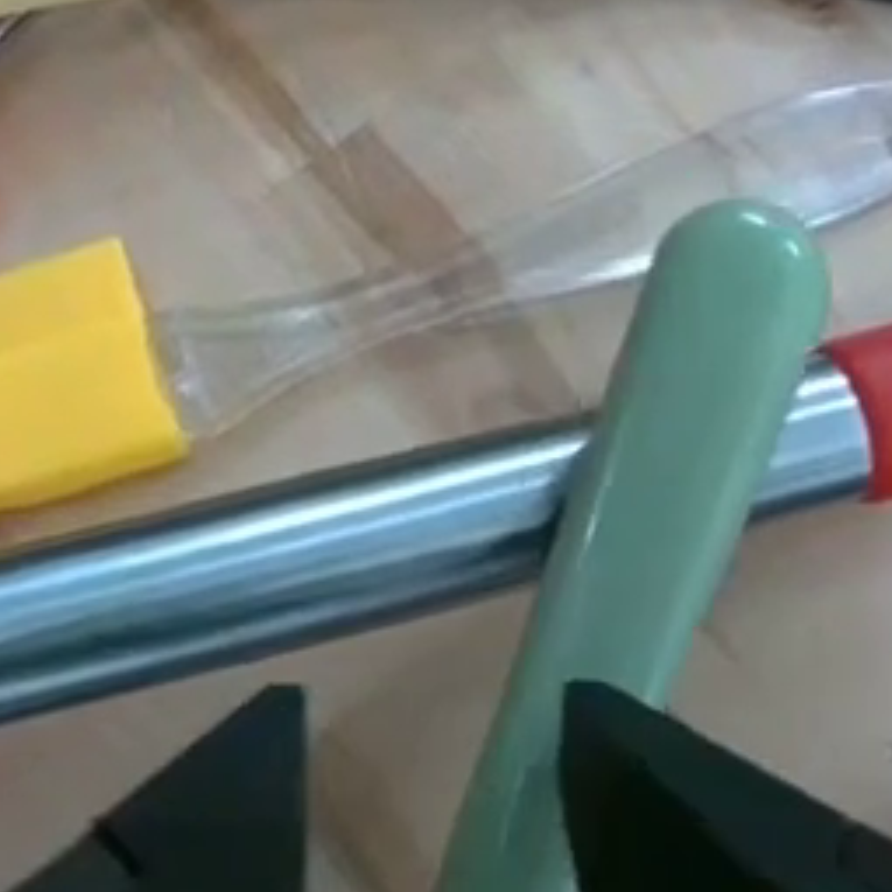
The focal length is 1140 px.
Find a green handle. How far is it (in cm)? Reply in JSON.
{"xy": [725, 330], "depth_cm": 11.4}
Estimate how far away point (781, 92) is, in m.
0.160
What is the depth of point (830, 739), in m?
0.147
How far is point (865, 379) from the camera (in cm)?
12.9
